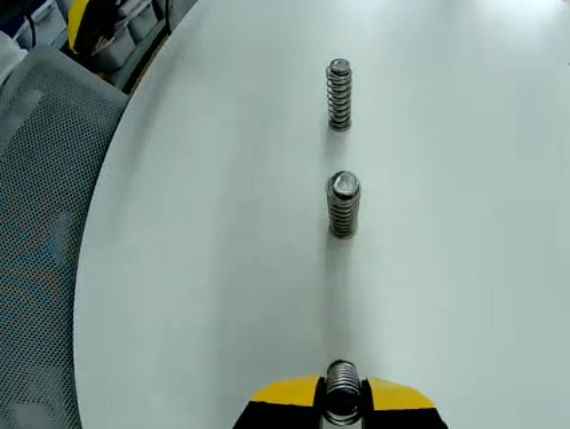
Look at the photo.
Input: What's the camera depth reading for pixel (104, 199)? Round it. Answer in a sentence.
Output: From the lens, pixel (104, 199) is about 9 inches away.
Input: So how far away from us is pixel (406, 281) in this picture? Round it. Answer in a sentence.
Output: Seen from the camera, pixel (406, 281) lies at a depth of 6 inches.
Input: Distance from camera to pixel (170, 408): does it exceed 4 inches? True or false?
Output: true
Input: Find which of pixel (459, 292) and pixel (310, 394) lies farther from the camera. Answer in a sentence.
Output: Between pixel (459, 292) and pixel (310, 394), the one lying at greater depth is pixel (459, 292).
